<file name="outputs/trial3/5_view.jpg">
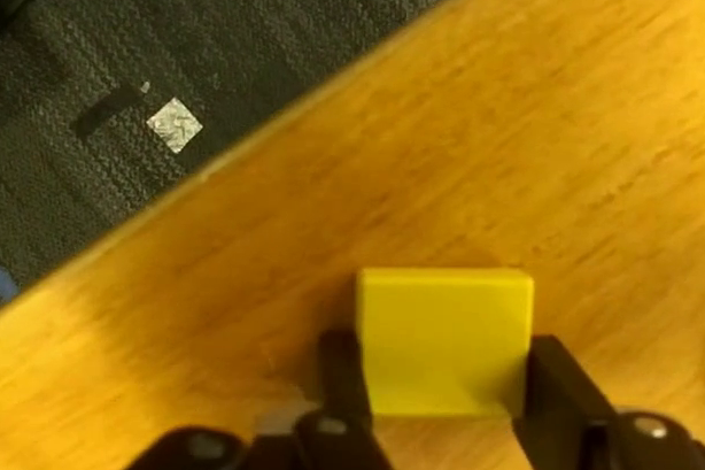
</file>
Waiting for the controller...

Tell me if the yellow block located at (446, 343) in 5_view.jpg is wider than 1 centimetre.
Yes.

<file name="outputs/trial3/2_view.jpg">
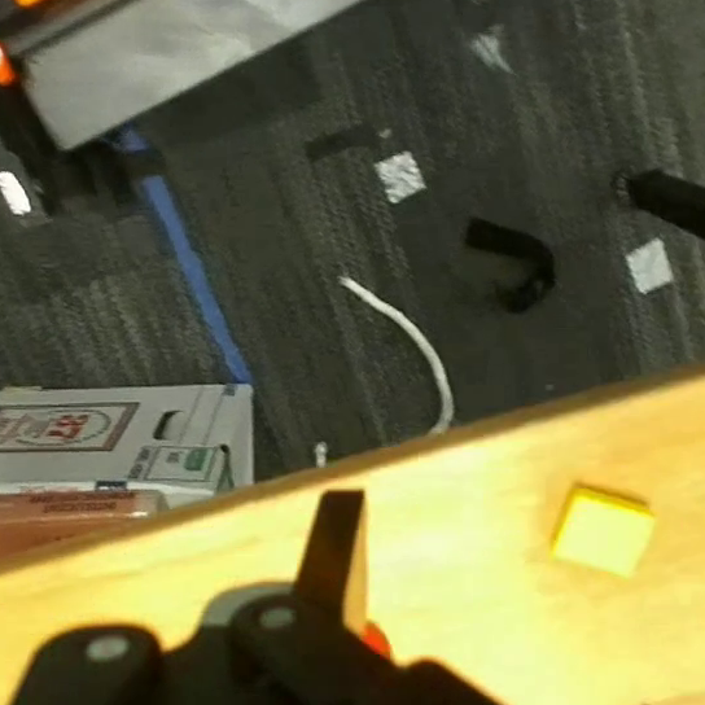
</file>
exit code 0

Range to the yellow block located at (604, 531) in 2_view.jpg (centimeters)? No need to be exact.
The camera is separated from the yellow block located at (604, 531) in 2_view.jpg by 37 centimetres.

